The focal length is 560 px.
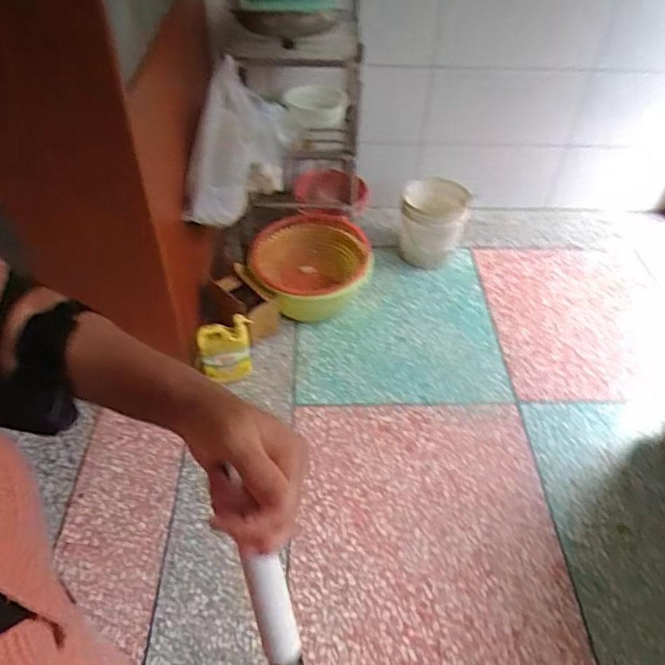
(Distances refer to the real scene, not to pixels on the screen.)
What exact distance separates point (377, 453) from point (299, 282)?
0.699 meters

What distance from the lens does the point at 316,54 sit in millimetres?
1631

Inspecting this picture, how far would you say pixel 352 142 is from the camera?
1919 mm

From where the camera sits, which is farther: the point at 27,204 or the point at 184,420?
the point at 27,204

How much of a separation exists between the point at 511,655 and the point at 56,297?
50.63 inches

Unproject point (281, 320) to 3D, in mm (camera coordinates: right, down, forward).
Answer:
(-177, -43, 1958)

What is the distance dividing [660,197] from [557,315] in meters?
0.856

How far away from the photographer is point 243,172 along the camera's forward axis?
1.686 m

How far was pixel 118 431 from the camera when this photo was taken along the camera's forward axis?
5.326 feet

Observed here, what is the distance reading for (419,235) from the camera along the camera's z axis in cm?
209.4

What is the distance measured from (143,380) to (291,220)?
165.9 centimetres

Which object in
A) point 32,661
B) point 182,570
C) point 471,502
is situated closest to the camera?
point 32,661

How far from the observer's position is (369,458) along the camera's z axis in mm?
1610

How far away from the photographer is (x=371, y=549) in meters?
1.433

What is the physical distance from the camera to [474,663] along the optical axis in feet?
4.126

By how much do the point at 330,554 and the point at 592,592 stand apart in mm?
650

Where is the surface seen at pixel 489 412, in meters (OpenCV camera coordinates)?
(0.487, 0.249, 1.737)

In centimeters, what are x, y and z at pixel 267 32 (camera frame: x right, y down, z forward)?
(-18.5, -85.5, 159.7)

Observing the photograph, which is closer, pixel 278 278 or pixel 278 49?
pixel 278 49

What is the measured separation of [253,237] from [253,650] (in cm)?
132.8

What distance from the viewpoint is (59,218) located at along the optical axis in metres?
1.263

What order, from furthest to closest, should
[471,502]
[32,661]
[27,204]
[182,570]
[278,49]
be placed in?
[278,49]
[471,502]
[182,570]
[27,204]
[32,661]

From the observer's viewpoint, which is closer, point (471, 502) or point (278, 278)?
point (471, 502)
